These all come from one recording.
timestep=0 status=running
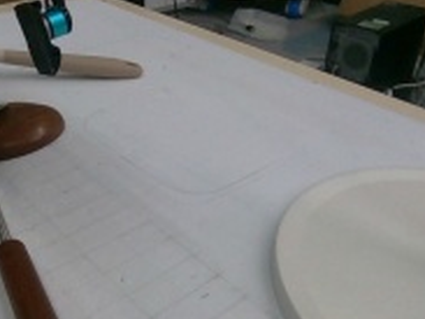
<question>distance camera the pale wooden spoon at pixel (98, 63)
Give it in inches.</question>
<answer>18.6 inches.</answer>
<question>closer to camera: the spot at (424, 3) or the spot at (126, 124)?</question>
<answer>The spot at (126, 124) sits closer.</answer>
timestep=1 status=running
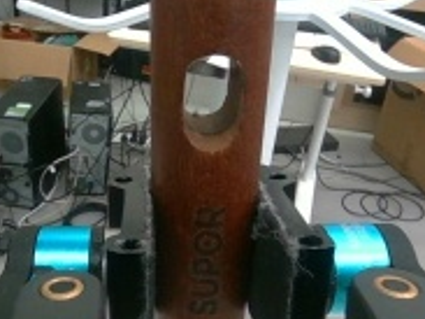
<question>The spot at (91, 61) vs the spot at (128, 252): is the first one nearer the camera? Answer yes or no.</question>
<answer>no</answer>
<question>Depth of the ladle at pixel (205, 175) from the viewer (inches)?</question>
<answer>3.4 inches, roughly.</answer>
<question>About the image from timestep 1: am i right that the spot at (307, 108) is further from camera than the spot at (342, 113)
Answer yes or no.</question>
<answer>no</answer>
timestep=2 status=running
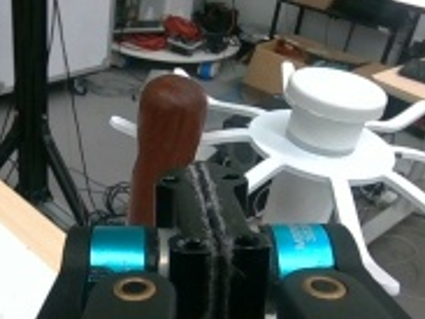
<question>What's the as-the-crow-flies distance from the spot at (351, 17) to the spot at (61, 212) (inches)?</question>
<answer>About 76.2 inches.</answer>
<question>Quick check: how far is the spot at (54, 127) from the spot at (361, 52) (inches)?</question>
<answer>It's about 72.0 inches.</answer>
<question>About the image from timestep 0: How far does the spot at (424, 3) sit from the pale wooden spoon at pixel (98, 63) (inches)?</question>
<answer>Roughly 84.6 inches.</answer>
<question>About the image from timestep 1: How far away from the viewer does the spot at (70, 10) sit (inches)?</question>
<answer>Around 118.1 inches.</answer>
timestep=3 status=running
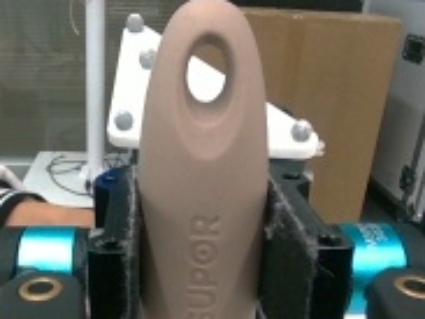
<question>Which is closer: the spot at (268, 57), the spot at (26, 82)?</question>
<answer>The spot at (268, 57), by the look of it.</answer>
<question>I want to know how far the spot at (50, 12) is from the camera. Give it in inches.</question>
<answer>Approximately 101.8 inches.</answer>
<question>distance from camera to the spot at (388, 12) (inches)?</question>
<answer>Close to 88.4 inches.</answer>
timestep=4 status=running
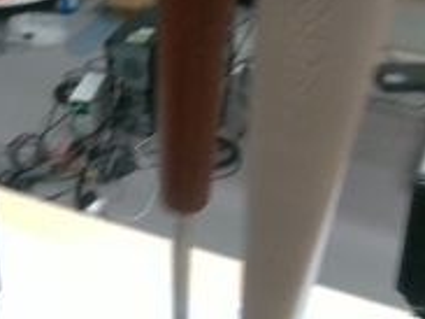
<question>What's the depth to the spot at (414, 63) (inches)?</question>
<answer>About 89.9 inches.</answer>
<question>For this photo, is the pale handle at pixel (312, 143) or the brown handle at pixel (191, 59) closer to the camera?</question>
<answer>the pale handle</answer>
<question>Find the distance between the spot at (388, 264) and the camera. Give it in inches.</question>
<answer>Somewhere near 55.8 inches.</answer>
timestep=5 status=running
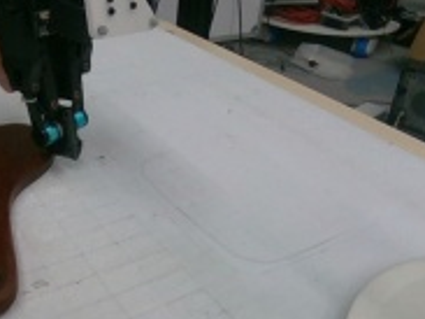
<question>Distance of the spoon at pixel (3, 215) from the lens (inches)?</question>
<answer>Roughly 11.9 inches.</answer>
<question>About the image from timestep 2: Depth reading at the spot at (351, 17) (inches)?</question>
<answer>Close to 112.8 inches.</answer>
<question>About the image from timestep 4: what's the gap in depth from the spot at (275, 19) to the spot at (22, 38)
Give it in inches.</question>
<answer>by 93.9 inches</answer>
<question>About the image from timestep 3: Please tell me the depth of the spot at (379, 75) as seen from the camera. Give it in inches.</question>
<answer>72.6 inches or so.</answer>
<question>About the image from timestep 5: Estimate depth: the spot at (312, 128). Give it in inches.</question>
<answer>About 19.2 inches.</answer>
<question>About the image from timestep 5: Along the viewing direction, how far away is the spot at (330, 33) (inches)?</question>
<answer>Somewhere near 108.5 inches.</answer>
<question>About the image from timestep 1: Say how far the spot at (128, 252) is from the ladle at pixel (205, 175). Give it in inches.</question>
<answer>It's about 0.8 inches.</answer>
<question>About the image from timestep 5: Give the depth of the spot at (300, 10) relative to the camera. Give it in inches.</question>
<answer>The spot at (300, 10) sits about 113.2 inches away.</answer>
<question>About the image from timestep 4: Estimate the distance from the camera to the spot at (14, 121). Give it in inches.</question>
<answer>About 75.2 inches from the camera.</answer>
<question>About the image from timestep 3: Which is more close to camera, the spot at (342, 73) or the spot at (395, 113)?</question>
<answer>That would be the spot at (342, 73).</answer>
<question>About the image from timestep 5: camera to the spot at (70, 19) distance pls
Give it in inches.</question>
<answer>Close to 11.8 inches.</answer>
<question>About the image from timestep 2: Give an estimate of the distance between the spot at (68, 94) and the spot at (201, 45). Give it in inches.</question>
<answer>~33.8 inches</answer>
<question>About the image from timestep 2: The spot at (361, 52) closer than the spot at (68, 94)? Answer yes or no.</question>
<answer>no</answer>
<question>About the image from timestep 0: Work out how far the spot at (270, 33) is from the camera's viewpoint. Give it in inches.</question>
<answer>The camera is 104.7 inches from the spot at (270, 33).</answer>
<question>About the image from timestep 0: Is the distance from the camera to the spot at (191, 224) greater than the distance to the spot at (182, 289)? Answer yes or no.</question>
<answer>yes</answer>
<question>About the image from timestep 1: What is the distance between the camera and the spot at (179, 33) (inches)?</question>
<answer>Roughly 3.2 inches from the viewpoint.</answer>
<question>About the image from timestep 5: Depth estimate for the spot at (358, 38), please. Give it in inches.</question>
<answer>Somewhere near 111.9 inches.</answer>
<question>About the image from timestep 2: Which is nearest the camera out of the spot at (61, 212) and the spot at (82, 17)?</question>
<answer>That's the spot at (61, 212).</answer>
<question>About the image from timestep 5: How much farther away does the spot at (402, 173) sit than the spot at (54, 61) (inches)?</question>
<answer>It's 3.5 inches farther away.</answer>
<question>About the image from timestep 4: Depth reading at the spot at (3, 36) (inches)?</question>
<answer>Looks like 99.3 inches.</answer>
